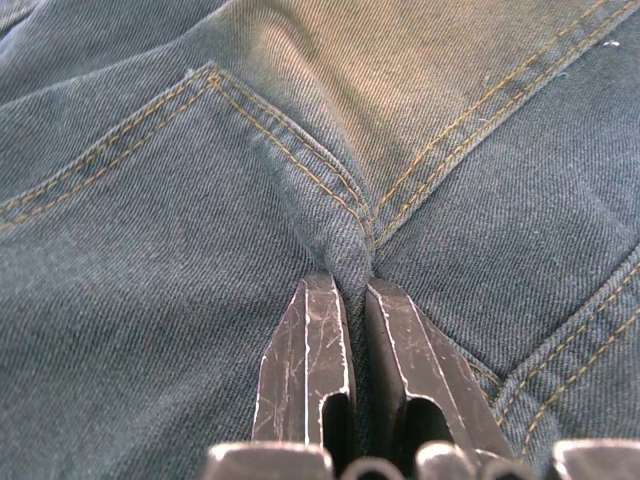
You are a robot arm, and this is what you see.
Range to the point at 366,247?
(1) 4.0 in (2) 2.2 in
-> 1
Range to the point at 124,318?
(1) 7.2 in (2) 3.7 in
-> 2
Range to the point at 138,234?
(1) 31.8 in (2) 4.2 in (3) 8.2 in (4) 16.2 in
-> 2
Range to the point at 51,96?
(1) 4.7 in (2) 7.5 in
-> 1
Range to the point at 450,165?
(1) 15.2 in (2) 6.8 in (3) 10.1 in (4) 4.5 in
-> 4
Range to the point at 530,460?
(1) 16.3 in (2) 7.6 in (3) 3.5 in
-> 3
